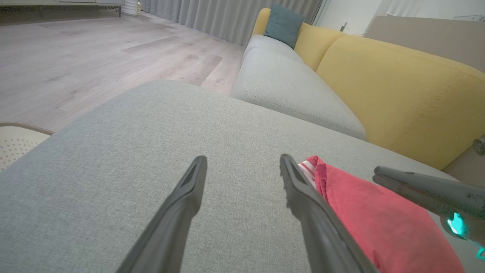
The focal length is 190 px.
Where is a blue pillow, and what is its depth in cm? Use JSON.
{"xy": [285, 21], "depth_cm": 241.1}
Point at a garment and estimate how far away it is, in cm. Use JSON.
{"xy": [393, 228], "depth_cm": 22.6}
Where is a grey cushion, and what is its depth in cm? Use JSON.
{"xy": [86, 187], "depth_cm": 19.7}
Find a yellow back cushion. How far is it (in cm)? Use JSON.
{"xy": [411, 92], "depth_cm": 64.8}
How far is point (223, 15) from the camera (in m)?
3.232
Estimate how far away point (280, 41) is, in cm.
242.4
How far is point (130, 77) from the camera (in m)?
1.185
